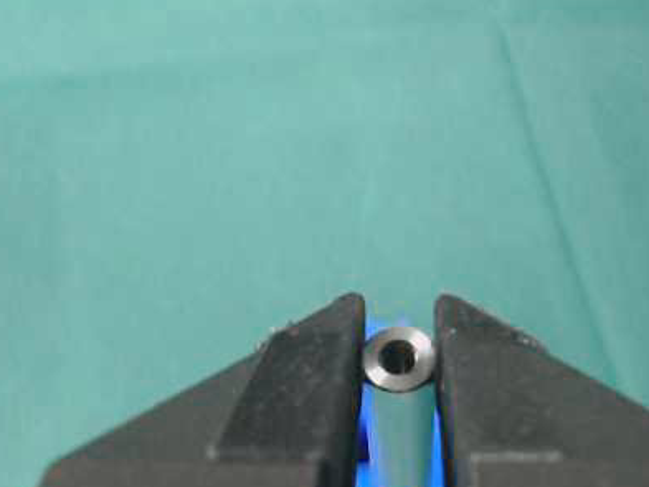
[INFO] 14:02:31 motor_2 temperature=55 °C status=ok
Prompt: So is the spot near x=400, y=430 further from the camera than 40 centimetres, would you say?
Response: No.

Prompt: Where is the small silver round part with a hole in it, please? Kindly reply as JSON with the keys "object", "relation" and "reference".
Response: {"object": "silver round part", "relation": "between", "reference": "two dark gripper fingers"}

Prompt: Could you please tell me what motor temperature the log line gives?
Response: 55 °C

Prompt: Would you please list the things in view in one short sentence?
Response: There are two dark gripper fingers, a silver metal ring or hollow cylinder, some blue parts and a green cloth.

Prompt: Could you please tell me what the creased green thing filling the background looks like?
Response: A green cloth

